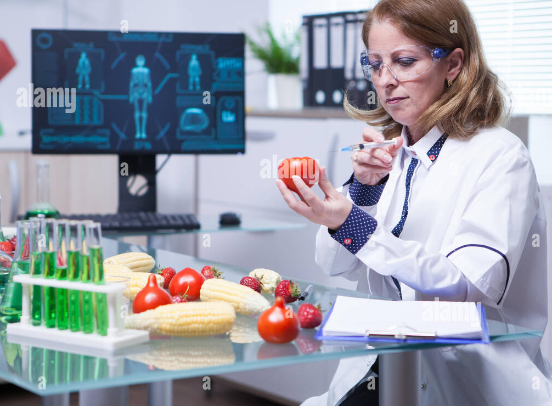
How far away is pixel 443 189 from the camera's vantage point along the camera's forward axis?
1673mm

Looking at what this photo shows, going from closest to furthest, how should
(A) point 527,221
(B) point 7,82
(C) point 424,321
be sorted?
1. (C) point 424,321
2. (A) point 527,221
3. (B) point 7,82

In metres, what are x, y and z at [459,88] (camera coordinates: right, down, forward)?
(0.39, -0.24, 1.72)

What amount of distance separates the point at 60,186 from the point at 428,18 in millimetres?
2540

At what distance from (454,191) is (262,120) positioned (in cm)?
173

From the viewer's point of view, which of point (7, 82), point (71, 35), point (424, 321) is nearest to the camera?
point (424, 321)

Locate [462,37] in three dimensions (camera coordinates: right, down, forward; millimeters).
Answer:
(399, -354, 1729)

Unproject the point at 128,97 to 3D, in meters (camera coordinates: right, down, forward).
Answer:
(-0.51, -0.36, 2.79)

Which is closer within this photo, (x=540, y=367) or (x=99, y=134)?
(x=540, y=367)

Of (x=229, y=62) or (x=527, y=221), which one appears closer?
(x=527, y=221)

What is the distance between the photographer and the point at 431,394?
1.51 metres

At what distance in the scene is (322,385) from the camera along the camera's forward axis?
10.1 ft

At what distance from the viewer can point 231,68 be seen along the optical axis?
2.86 m

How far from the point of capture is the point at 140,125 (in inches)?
111

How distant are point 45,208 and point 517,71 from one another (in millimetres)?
1677

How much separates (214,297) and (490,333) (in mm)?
445

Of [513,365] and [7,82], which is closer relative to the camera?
[513,365]

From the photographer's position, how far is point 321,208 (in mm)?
1474

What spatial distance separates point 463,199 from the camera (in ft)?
5.28

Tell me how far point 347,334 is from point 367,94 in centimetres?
187

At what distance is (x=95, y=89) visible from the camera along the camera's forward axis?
276cm

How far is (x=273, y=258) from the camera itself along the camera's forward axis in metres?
3.23

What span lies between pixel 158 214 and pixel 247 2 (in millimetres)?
1419
